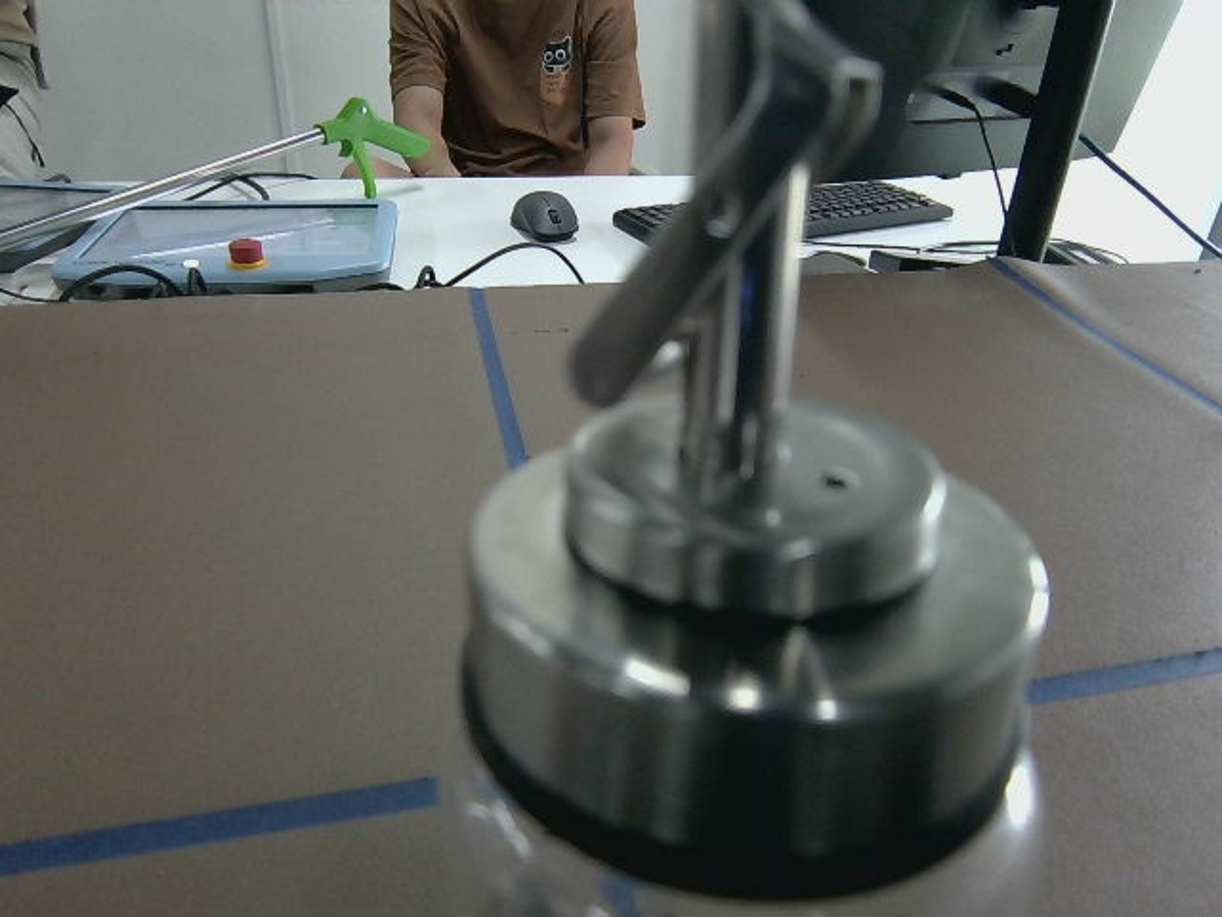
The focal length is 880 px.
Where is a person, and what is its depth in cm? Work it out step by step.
Position in the image: (510, 86)
Edges: (390, 88), (640, 88)
Apparent size = 640 - 390 = 250 px
True size ≈ 45.6 cm
Depth = focal length · true size / apparent size = 880 · 45.6 / 250 = 160.5 cm
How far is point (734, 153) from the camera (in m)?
0.149
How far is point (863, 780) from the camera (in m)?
0.144
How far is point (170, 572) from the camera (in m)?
0.335
